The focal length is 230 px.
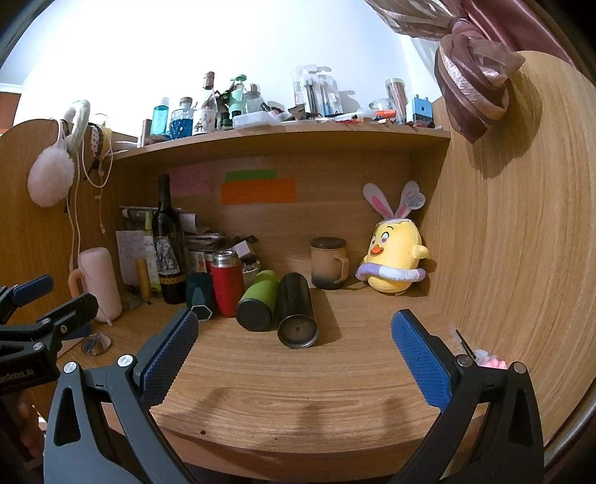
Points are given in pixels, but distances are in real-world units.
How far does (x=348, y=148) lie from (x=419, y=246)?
0.280 meters

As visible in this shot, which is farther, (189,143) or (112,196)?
(112,196)

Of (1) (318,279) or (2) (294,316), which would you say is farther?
(1) (318,279)

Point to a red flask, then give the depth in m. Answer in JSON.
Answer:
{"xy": [227, 283], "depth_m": 0.417}

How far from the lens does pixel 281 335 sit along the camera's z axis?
0.334 metres

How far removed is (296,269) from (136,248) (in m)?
0.442

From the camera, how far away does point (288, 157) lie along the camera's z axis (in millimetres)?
574

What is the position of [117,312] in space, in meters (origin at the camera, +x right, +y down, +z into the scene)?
(-0.382, 0.143, 0.375)

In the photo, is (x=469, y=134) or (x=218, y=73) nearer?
(x=469, y=134)

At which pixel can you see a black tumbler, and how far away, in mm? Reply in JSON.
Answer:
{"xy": [296, 309], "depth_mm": 349}

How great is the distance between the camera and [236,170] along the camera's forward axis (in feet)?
1.939

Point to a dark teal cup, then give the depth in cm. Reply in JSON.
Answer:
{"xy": [199, 296], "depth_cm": 41.2}

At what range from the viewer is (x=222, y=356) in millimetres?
313

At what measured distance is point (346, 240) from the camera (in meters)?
0.617

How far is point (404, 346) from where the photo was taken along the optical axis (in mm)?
91

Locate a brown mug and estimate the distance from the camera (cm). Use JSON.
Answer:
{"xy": [329, 263], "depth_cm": 53.6}

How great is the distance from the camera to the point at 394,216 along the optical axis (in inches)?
21.23

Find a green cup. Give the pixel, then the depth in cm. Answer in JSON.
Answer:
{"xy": [258, 300], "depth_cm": 37.6}

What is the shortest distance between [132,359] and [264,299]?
332 millimetres

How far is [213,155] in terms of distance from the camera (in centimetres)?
50.8

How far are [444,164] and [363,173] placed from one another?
23.4 centimetres

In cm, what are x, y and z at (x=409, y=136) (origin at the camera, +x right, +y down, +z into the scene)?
(22.1, -21.1, 36.3)
